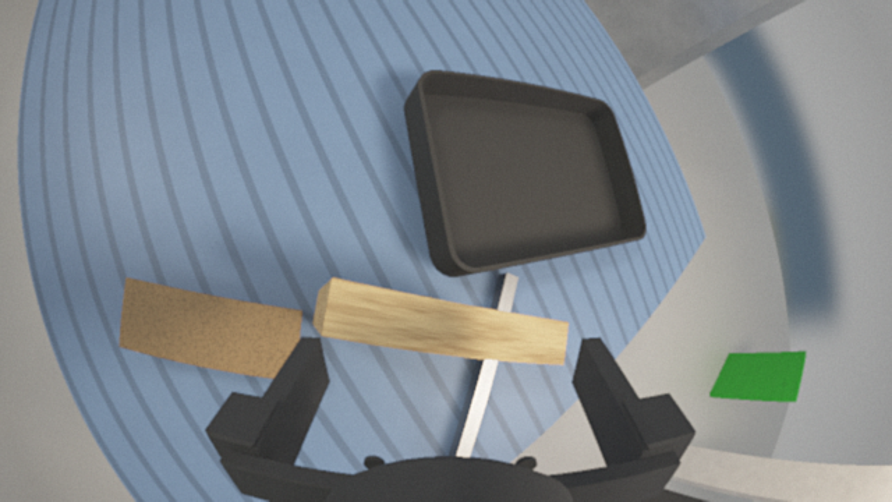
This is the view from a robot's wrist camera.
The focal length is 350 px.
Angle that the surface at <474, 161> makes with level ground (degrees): 0
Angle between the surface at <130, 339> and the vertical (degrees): 90
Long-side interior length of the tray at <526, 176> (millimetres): 253
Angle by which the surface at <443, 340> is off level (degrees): 0
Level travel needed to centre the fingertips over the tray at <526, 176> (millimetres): 223
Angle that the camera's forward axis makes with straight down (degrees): 26
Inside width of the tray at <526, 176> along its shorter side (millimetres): 169
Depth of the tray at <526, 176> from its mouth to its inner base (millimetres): 35
